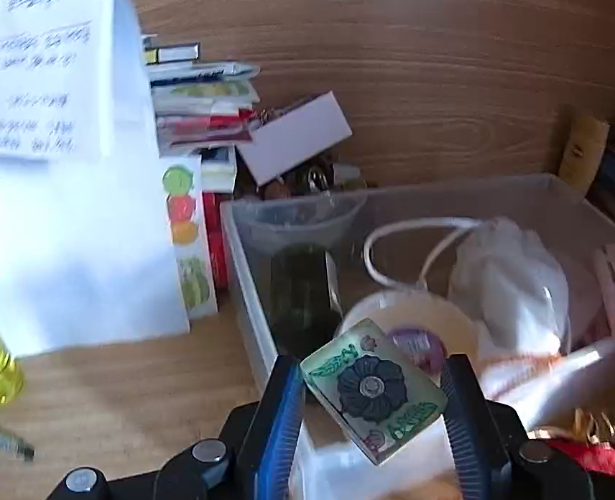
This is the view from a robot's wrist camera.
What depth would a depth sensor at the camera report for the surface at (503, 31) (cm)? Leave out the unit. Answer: 33.9
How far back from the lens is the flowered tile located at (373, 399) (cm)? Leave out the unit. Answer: 11.0
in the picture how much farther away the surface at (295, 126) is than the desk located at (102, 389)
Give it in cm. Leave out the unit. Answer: 4.3
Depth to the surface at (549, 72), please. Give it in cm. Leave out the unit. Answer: 37.5
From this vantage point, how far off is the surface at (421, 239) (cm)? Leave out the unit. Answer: 31.3
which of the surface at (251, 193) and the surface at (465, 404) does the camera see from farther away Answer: surface at (251, 193)
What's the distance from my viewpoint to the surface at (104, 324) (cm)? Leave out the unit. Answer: 25.8
